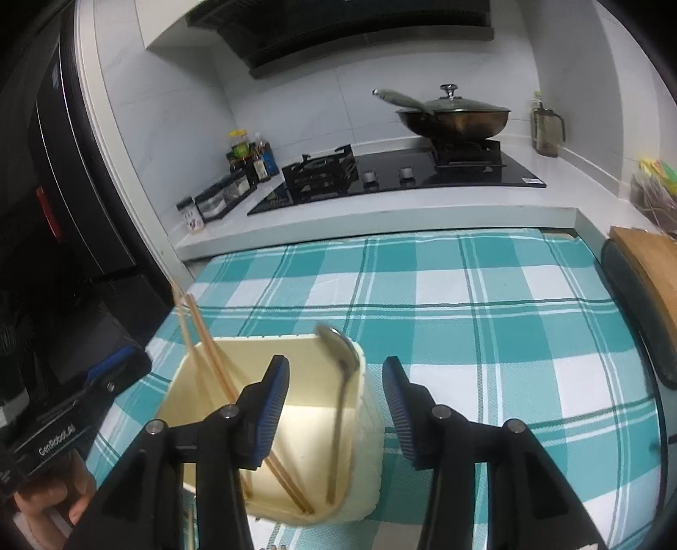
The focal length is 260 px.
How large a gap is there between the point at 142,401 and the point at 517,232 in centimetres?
72.6

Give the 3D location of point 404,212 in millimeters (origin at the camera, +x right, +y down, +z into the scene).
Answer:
(128, -147, 448)

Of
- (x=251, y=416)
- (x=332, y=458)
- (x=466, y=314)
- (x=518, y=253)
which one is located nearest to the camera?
(x=251, y=416)

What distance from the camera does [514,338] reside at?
254mm

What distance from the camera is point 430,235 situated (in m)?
0.45

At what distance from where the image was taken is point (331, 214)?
50.6 centimetres

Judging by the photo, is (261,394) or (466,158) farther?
(466,158)

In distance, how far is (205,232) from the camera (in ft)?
2.20

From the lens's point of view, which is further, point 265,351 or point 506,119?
point 506,119

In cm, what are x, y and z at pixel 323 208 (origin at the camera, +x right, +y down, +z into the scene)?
(-2.2, -18.0, 53.7)

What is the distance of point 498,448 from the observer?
0.06 meters

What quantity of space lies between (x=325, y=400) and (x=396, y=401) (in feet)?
0.56

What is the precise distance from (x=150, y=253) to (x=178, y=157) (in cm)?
32.8

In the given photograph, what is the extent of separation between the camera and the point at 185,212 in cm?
64.6

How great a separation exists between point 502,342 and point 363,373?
0.688 feet

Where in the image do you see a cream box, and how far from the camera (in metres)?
(295,423), 0.253 metres

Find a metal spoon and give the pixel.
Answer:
(342, 372)

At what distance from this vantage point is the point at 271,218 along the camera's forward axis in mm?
578

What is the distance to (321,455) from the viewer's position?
0.726ft
